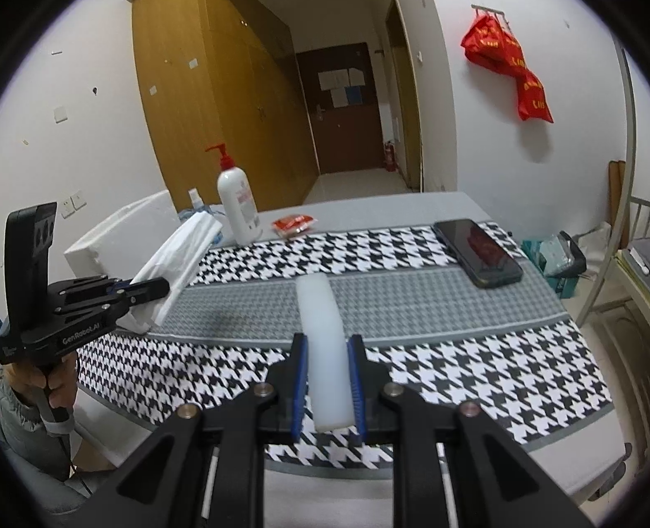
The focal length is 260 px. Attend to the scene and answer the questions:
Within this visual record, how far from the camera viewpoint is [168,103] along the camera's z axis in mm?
1156

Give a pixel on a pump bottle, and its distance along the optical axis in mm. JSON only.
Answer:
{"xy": [238, 201], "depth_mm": 427}

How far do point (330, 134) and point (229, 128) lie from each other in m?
2.512

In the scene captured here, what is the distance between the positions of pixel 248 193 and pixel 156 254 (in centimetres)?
28.6

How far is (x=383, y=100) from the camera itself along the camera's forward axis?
10.102 feet

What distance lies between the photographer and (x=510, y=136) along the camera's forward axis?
3.118 ft

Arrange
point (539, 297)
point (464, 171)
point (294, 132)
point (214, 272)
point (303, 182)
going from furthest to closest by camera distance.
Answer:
1. point (303, 182)
2. point (294, 132)
3. point (464, 171)
4. point (214, 272)
5. point (539, 297)

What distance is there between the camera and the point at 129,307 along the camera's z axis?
0.563ft

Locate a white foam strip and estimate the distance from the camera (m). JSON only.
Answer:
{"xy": [322, 333], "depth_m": 0.126}

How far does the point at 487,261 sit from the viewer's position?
0.282 metres

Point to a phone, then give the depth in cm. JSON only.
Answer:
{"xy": [477, 251], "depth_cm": 30.2}

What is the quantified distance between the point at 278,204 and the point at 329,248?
185.7cm

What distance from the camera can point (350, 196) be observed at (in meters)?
2.825

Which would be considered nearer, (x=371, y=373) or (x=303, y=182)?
(x=371, y=373)

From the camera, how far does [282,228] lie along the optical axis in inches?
18.04

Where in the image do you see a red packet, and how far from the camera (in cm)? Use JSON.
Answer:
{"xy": [294, 223], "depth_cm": 45.1}

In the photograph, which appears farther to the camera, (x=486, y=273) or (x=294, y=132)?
(x=294, y=132)

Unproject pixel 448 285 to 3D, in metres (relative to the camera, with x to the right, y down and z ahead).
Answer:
(0.148, 0.025, 0.280)

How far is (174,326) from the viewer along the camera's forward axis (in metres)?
0.307

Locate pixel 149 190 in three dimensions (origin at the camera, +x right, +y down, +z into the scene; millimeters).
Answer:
(-1169, -503, 1346)

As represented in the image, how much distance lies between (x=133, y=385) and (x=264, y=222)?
0.422 meters

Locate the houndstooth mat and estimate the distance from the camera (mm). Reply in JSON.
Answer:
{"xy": [471, 366], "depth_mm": 186}
